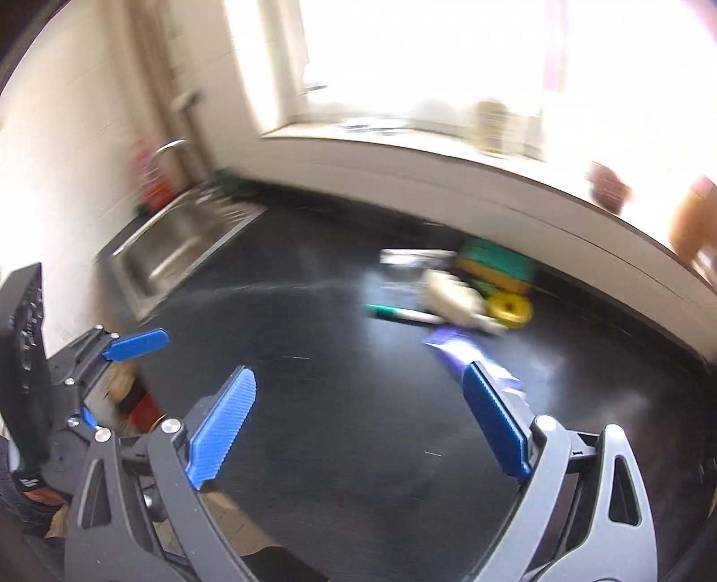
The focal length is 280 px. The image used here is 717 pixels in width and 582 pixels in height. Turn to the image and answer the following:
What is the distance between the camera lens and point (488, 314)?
0.368 m

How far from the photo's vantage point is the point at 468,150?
14.25 inches

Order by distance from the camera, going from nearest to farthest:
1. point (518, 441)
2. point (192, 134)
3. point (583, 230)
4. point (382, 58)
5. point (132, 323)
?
point (518, 441) < point (583, 230) < point (382, 58) < point (132, 323) < point (192, 134)

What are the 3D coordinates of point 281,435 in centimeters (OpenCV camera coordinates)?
(-9.9, 17.7, 30.1)

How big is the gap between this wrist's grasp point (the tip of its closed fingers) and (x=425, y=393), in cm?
22.3

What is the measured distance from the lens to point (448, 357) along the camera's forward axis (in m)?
0.343

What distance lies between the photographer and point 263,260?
0.508 metres

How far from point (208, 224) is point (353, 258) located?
0.442 metres

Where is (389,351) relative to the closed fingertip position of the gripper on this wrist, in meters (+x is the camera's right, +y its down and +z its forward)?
(0.038, 0.040, 0.234)

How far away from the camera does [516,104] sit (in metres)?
0.277

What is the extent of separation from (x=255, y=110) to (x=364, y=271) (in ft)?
1.486

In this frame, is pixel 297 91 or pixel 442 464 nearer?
pixel 442 464

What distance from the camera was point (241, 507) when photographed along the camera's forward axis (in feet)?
0.784

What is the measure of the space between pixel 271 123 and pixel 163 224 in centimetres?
54.8

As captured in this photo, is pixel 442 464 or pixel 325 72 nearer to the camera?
pixel 442 464

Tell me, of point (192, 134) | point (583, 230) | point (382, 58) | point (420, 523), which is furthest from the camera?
point (192, 134)

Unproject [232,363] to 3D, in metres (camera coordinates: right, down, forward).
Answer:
(-0.191, 0.105, 0.373)

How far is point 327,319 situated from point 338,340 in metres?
0.042

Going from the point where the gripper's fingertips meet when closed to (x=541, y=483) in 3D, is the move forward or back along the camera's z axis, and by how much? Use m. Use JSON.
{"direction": "back", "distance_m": 0.083}

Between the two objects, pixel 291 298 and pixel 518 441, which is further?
pixel 291 298

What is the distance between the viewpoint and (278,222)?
0.587 meters

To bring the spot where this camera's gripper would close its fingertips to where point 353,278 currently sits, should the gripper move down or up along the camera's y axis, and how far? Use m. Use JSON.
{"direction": "up", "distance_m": 0.062}

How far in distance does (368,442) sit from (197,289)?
427 mm

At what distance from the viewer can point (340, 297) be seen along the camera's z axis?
16.90 inches

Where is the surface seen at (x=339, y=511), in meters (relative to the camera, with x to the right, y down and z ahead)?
(-0.024, 0.244, 0.237)

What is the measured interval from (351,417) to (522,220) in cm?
36.9

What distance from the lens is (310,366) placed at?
1.180 feet
